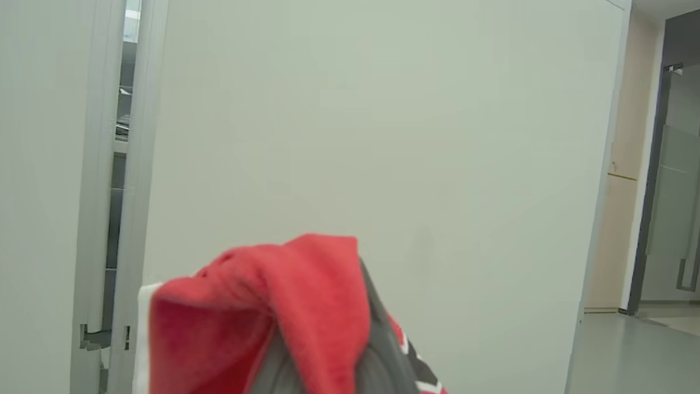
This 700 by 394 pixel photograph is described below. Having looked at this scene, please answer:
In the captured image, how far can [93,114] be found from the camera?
525mm

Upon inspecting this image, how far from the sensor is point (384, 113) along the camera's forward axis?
73.3 centimetres

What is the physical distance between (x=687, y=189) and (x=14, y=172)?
5240 millimetres

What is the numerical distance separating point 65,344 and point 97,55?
396 mm

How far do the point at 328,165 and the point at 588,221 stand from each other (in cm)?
67.7

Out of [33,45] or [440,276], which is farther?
[440,276]

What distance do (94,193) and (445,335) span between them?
66.4 cm

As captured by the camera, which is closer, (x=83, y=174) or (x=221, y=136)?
(x=83, y=174)

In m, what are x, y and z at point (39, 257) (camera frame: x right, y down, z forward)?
(-0.410, 0.079, 0.495)

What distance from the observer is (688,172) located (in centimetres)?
416.3

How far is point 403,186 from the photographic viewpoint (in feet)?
2.47

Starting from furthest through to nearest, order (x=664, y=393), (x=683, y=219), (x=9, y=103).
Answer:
(x=683, y=219)
(x=664, y=393)
(x=9, y=103)

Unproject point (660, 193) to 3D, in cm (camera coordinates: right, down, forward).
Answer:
(292.8, -2.8, 400.0)

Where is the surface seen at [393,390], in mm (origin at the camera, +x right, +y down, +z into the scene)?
(7, 32, 66)

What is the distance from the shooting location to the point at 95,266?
1.732 feet

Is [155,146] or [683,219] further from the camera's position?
[683,219]

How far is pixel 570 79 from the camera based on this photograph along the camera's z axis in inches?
37.55

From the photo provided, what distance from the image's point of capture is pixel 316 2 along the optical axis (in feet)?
2.21

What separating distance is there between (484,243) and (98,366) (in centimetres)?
71.6

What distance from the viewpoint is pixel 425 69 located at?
77.2 cm

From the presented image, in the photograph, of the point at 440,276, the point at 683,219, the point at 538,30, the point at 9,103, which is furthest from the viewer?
the point at 683,219

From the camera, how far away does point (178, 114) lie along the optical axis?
1.892 ft

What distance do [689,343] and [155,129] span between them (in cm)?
385.8
